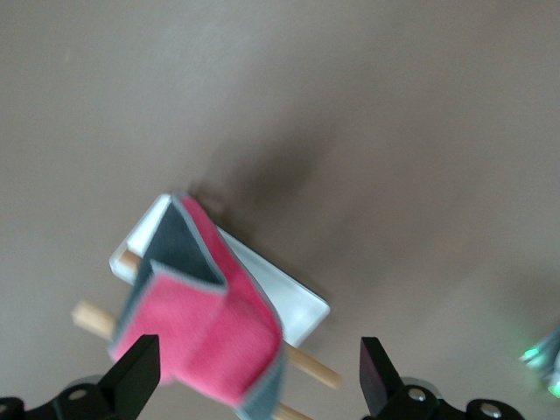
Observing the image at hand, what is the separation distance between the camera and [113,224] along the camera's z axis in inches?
14.11

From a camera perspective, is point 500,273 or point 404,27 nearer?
point 404,27

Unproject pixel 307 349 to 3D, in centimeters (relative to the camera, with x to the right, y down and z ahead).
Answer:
(3.3, 18.0, 44.8)

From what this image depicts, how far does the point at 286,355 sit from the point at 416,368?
0.279 metres

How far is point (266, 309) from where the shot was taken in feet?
1.024

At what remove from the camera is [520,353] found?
507mm

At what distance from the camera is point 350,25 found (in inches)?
12.86

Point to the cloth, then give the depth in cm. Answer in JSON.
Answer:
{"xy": [199, 328], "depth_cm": 25.8}

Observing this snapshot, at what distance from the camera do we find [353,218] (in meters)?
0.394

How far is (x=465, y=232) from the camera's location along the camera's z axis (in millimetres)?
422

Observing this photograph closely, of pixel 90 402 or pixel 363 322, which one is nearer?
pixel 90 402

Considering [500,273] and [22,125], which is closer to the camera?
[22,125]

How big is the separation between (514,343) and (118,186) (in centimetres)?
57.8

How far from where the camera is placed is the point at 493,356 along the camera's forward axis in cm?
50.1

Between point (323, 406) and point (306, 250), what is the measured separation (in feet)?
0.828

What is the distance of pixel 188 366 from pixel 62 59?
29.0 centimetres

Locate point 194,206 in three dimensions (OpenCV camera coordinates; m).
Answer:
(-0.084, -0.007, 0.323)

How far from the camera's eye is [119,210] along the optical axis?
0.355 metres
